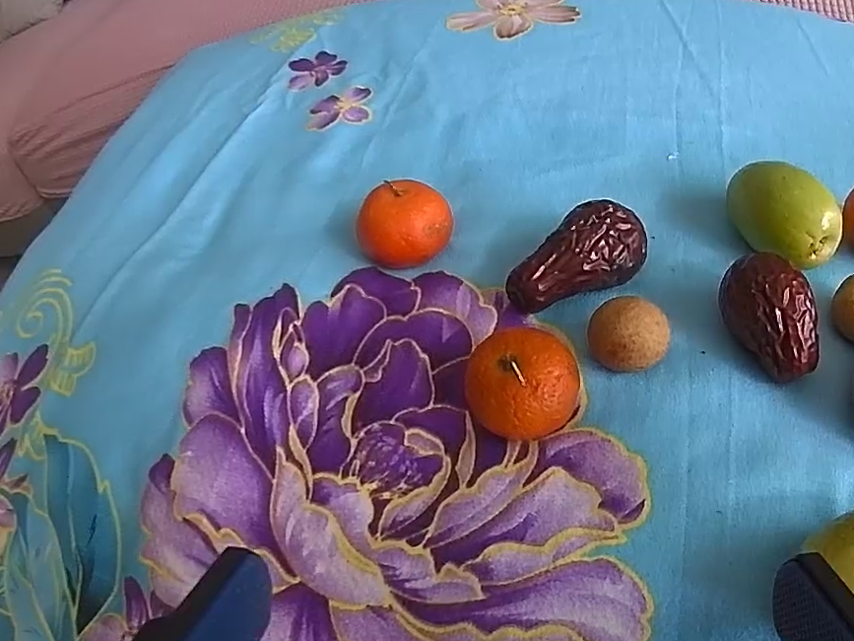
> If this photo were flipped left to right, would the green fruit at pixel (782, 208) appear to the left or right of the orange at pixel (519, 382)?
left
> If the arm adds an item to the left end of the row formed by the orange at pixel (519, 382) and the wrinkled brown date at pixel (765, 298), which one does it go next to, the orange at pixel (519, 382) or the wrinkled brown date?
the orange
